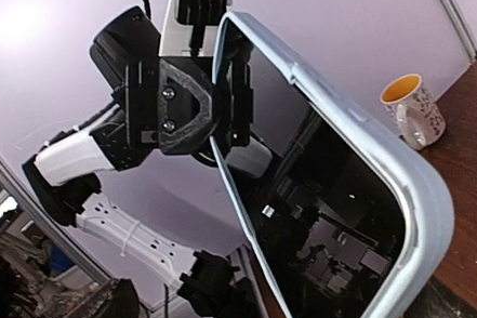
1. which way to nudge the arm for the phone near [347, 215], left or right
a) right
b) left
a)
